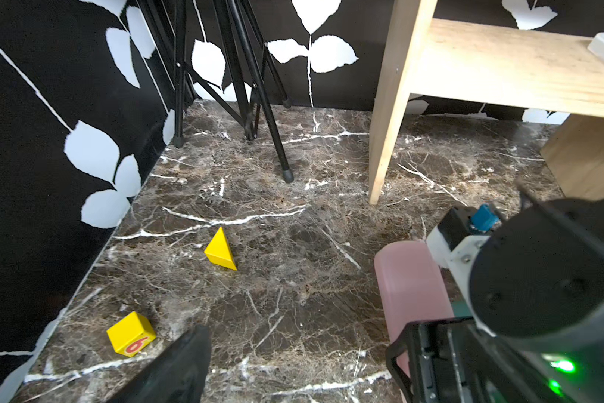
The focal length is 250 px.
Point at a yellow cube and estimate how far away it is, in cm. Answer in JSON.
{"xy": [130, 334], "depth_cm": 27.3}
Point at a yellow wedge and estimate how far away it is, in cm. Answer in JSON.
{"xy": [218, 249], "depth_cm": 34.1}
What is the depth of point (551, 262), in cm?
8.6
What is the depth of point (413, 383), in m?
0.172
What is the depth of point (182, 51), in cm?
40.6
